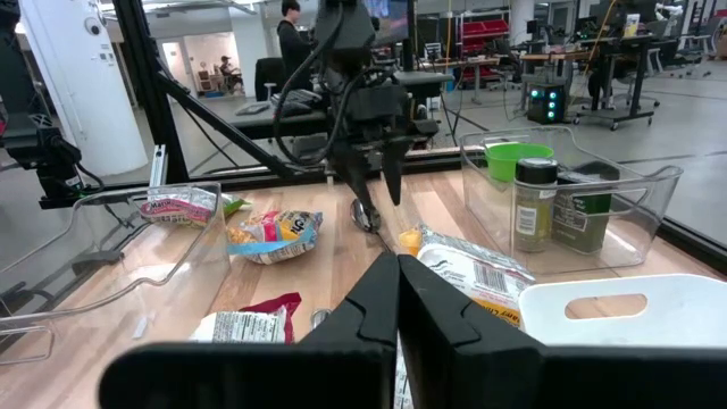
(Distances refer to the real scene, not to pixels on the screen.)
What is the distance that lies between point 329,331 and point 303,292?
1.186 ft

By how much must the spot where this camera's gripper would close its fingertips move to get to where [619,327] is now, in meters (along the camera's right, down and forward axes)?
(0.169, 0.066, 0.150)

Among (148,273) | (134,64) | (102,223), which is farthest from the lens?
(134,64)

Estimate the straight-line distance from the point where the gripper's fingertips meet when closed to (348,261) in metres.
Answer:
0.359

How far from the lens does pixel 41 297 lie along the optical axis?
42.9cm

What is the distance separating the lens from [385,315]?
6.8 centimetres

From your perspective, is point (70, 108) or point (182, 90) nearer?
point (182, 90)

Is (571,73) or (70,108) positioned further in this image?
(571,73)

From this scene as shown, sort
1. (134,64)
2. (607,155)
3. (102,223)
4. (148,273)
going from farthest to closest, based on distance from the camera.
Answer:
(607,155) > (134,64) > (102,223) > (148,273)

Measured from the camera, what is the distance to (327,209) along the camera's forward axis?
0.628 metres

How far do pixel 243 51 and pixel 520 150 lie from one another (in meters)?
4.404

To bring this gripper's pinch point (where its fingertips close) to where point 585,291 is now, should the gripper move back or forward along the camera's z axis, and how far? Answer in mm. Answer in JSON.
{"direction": "forward", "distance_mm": 145}

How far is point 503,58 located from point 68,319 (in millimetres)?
5569

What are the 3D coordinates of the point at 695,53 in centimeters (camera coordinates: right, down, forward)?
(436.8, -202.5, 488.2)

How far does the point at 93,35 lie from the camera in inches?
138.28

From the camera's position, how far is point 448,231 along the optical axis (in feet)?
1.711

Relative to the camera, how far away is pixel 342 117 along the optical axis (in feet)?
1.404

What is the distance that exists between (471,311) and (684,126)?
17.670ft

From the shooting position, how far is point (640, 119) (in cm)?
444.0

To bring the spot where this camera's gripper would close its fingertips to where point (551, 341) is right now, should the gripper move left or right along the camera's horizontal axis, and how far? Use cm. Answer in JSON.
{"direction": "right", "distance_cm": 12.0}

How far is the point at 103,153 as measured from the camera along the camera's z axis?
3.700 m

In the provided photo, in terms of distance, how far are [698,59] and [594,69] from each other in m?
1.771

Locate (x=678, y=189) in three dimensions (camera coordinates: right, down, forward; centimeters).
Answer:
(230.5, -13.4, 270.7)

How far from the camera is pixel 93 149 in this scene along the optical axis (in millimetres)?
3640

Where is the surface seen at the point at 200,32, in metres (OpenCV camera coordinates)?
(-1.895, -2.021, 4.267)

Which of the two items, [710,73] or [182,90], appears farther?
[710,73]

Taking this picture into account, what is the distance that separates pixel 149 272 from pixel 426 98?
1034 mm
